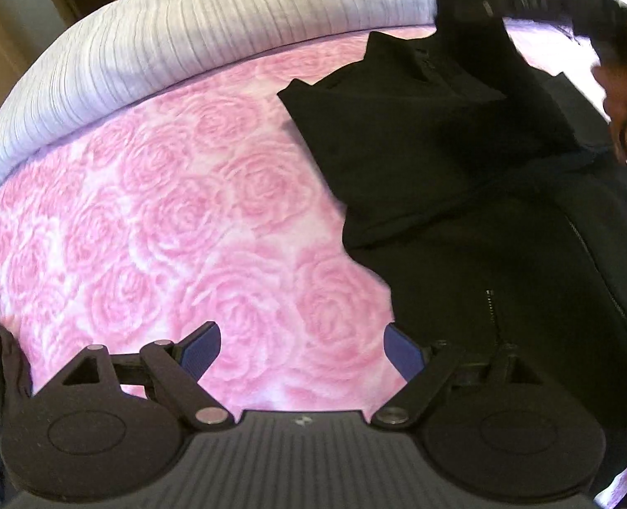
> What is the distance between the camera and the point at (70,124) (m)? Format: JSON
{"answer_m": 0.394}
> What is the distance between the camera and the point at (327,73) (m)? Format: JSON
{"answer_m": 0.388}
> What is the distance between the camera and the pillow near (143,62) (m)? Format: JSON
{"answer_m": 0.371}
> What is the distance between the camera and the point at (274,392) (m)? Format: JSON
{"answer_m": 0.231}
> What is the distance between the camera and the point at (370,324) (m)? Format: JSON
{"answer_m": 0.246}
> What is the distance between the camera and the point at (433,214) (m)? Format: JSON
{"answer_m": 0.266}
